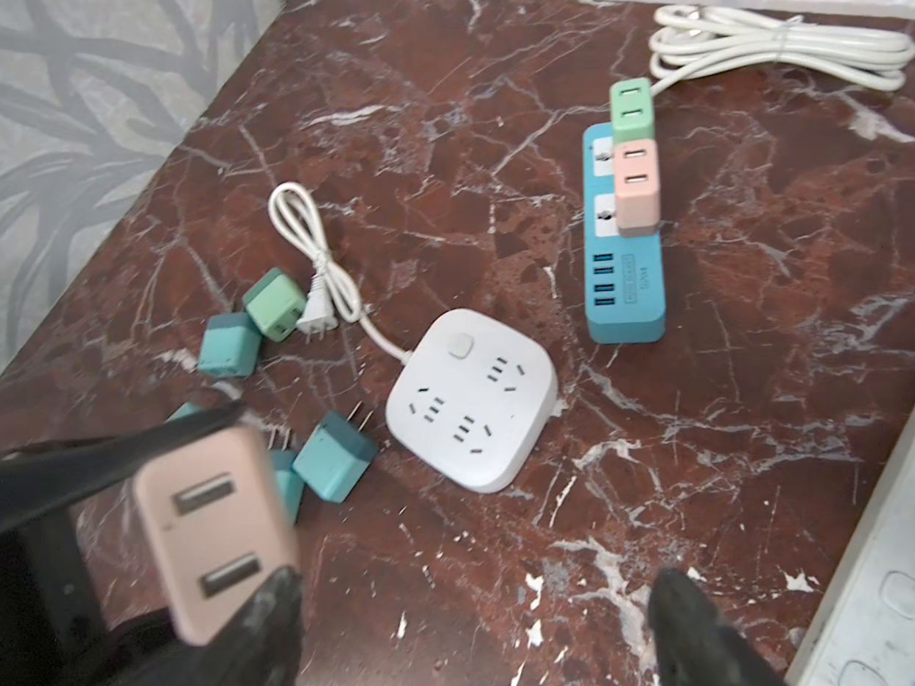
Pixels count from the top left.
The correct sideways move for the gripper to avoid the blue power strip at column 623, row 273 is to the left.
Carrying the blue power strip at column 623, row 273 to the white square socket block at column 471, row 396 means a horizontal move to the left in the frame.
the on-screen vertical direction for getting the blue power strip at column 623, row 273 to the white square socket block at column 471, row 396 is down
